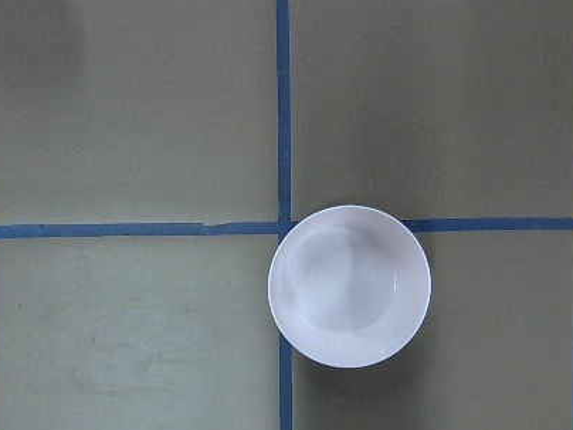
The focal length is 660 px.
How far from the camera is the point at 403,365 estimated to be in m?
0.526

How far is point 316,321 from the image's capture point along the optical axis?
20.43 inches

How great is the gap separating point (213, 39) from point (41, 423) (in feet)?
1.087

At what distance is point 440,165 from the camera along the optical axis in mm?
523

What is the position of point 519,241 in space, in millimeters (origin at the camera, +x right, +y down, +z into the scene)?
(186, 22, 527)

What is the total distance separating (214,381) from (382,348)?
136 millimetres

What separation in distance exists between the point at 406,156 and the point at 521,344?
0.178 metres

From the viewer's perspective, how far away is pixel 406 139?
521 mm

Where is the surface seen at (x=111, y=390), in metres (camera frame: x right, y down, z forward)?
(-0.139, 0.140, 0.517)

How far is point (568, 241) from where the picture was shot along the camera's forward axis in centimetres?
52.9

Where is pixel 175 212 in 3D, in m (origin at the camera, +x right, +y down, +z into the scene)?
(-0.087, -0.002, 0.515)

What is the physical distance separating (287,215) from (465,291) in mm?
156

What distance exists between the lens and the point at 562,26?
0.523m

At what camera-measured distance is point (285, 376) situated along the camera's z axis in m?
0.522

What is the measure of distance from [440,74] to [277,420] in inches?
11.95

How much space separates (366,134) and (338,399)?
21.3 cm

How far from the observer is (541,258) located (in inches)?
20.79

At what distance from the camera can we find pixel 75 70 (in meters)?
0.508
